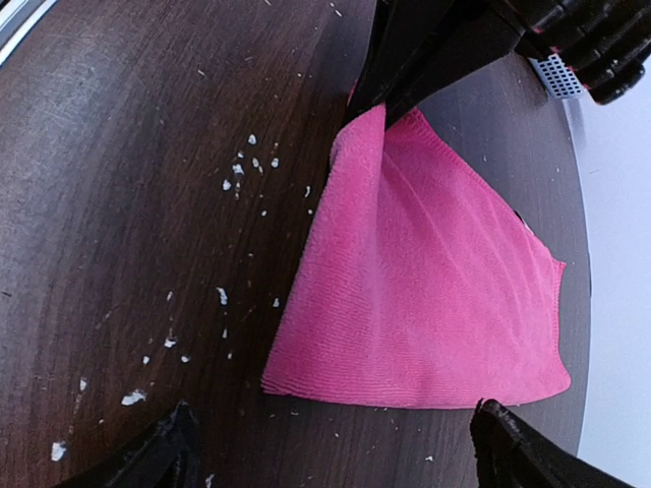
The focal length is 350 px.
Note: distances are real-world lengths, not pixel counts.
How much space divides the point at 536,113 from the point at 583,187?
24.8 cm

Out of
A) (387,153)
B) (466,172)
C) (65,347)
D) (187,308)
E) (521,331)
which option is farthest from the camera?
(521,331)

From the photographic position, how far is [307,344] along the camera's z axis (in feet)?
0.363

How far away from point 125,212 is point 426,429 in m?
0.177

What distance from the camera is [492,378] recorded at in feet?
0.647

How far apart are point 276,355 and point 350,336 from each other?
28 millimetres

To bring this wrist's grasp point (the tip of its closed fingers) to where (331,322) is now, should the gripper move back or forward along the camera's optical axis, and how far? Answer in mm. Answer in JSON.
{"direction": "forward", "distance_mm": 23}

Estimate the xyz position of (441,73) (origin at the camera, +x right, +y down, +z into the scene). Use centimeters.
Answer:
(4.4, -6.6, 11.9)

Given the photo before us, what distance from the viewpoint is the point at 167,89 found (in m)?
0.112

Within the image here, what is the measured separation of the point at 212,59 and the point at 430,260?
14.2 centimetres

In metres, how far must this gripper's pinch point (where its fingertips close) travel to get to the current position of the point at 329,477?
0.057

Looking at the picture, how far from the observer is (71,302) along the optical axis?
83 millimetres

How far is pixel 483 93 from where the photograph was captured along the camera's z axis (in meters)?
0.290

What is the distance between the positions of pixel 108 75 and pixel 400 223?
142mm

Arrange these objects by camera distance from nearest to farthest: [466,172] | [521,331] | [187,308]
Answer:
[187,308] → [466,172] → [521,331]

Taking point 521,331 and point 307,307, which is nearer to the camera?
point 307,307

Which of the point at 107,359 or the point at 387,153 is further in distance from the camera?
the point at 387,153

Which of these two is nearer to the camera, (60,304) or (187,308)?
(60,304)

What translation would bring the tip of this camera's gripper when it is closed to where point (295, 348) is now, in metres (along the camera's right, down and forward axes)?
(-0.013, -0.020, 0.017)

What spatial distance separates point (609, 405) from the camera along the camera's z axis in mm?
378

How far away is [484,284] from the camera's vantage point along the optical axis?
20.4 centimetres

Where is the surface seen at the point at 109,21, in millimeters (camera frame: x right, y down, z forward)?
(-88, -88, 98)

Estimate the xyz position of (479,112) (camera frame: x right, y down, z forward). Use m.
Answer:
(0.133, -0.115, 0.273)

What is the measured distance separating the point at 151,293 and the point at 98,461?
60mm

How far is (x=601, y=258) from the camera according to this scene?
1.572ft

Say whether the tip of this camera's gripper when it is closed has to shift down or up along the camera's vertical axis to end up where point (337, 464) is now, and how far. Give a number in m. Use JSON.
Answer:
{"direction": "down", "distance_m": 0.042}

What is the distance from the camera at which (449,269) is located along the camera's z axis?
182mm
